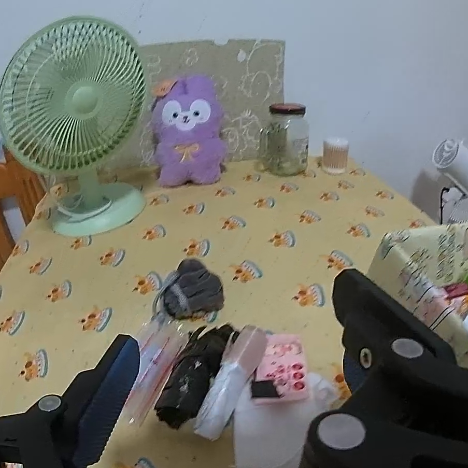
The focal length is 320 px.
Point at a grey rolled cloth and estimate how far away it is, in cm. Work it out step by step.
Pixel: (195, 290)
Endpoints: (161, 289), (223, 289)
Apparent span = 223 − 161 = 62 px
Real span ≈ 6.1 cm
Depth = focal length × real span ÷ apparent span = 320 × 6.1 ÷ 62 = 31.5 cm
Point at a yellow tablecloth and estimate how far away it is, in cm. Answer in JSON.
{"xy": [236, 224], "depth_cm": 47.0}
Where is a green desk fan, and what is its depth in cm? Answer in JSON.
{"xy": [75, 121], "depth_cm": 32.9}
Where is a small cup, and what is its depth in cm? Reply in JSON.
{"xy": [335, 155], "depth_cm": 62.1}
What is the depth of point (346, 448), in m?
0.041
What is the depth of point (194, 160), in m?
0.567
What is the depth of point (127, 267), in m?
0.391
